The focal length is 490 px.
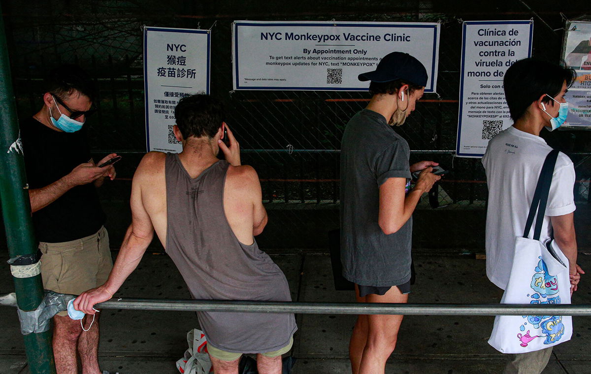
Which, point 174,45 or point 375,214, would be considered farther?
point 174,45

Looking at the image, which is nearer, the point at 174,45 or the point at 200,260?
the point at 200,260

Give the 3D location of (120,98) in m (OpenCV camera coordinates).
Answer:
(-1.78, -0.90, 4.95)

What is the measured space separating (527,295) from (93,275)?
2.34 m

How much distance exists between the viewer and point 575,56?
4293 millimetres

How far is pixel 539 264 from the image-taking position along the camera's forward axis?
2.15 m

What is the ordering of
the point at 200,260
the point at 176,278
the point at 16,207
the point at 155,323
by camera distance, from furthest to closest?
the point at 176,278
the point at 155,323
the point at 200,260
the point at 16,207

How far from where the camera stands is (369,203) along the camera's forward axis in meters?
2.34

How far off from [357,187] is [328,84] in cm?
230

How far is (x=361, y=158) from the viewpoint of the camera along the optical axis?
2275 millimetres

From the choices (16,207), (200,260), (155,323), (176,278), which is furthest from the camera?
(176,278)

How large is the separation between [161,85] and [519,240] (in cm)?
340

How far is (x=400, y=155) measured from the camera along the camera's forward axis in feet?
7.06

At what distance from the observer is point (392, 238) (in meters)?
2.37

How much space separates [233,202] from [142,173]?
40 centimetres

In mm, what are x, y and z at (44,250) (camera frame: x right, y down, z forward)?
(-1403, 352, 2725)

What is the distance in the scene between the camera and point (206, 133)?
6.81 ft

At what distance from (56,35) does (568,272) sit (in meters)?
4.82

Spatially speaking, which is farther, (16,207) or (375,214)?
(375,214)

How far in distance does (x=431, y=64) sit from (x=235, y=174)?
9.44ft

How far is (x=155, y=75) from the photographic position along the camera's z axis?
4.46m

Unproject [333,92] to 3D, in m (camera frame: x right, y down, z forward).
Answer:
(0.37, -0.93, 4.81)

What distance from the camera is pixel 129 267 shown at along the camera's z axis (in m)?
2.18
